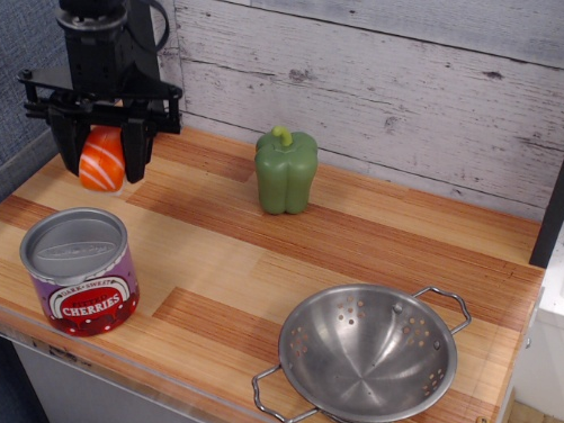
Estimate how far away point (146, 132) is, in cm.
43.1
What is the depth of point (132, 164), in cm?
45.0
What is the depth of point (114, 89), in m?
0.414
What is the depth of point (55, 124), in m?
0.432
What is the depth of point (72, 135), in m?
0.439
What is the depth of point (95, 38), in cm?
39.2
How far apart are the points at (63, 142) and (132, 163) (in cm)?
4.5
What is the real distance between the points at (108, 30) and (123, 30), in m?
0.029
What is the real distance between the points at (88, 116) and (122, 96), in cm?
3.3
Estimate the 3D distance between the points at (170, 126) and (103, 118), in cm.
4.4
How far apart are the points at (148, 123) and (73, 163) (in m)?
0.063
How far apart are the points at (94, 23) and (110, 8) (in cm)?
1.3
